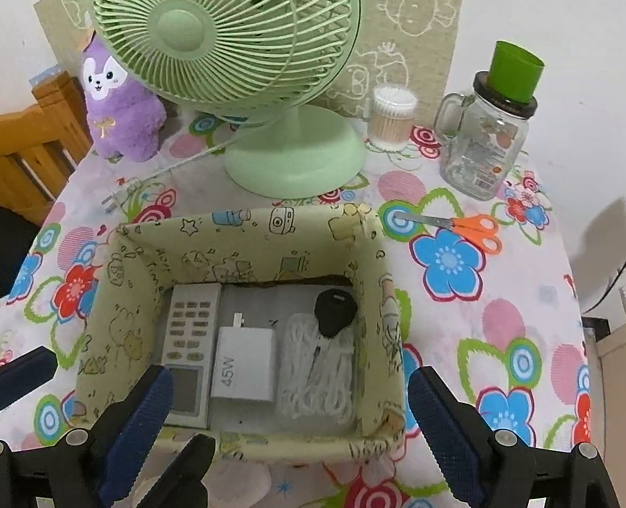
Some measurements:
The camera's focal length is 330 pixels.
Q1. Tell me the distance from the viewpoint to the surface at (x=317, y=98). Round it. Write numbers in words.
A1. Forty-three centimetres.

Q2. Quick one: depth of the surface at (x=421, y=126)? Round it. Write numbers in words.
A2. Forty-four centimetres.

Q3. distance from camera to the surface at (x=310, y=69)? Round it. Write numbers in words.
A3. Twenty centimetres.

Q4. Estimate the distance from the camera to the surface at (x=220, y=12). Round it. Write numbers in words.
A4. Fifteen centimetres.

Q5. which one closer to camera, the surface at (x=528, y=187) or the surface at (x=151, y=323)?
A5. The surface at (x=151, y=323).

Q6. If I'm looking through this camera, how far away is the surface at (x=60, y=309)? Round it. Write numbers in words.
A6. Twenty-eight centimetres.

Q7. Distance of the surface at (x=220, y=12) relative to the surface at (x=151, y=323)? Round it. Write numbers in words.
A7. Twenty-four centimetres.

